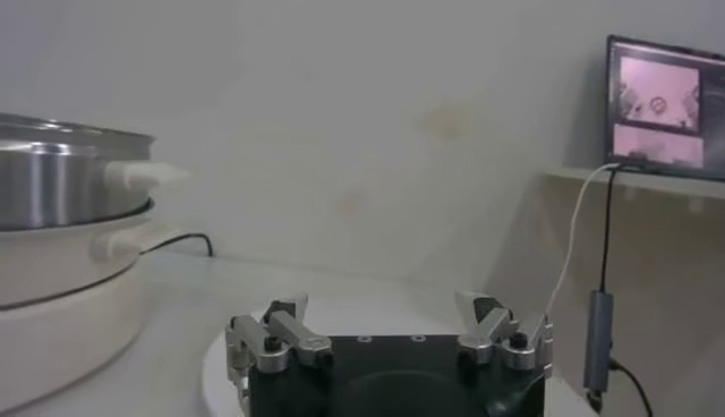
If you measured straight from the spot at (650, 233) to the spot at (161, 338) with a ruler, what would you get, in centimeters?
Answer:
~85.0 cm.
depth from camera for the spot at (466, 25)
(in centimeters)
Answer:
~68.3 cm.
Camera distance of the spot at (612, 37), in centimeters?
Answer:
~68.0 cm.
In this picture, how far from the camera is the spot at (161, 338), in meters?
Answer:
~0.425 m.
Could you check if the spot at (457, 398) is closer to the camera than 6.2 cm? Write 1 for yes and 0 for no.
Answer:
0
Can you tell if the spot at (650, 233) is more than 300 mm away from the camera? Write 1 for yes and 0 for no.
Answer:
1
